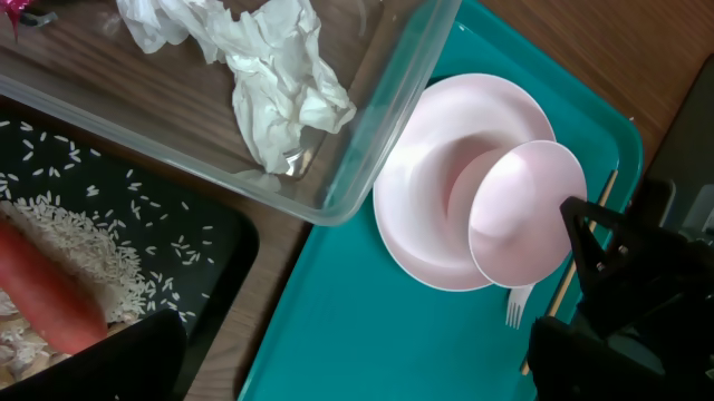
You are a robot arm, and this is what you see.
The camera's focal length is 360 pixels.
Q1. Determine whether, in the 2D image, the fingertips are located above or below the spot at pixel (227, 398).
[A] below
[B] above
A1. B

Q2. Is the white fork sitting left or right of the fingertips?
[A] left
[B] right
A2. B

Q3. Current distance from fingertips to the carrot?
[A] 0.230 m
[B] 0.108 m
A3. A

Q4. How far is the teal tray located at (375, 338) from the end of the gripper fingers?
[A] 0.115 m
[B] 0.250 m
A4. B

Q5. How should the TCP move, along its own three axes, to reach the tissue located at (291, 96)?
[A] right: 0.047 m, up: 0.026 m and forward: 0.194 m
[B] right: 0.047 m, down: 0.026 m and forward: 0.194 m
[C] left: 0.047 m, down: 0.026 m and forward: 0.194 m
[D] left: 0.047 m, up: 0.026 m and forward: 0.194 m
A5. D

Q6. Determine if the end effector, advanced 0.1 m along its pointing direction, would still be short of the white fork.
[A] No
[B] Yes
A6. B

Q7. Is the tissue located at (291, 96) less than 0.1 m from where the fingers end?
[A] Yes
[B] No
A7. B

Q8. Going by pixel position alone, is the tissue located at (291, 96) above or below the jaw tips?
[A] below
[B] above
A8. B

